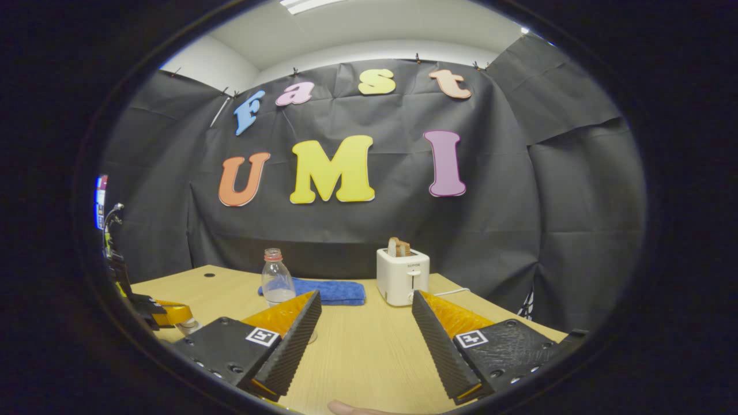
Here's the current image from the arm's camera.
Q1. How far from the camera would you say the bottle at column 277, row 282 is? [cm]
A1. 24.9 centimeters

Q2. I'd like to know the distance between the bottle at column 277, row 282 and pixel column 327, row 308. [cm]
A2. 26.6 centimeters

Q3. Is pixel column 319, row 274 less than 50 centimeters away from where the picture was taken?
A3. no

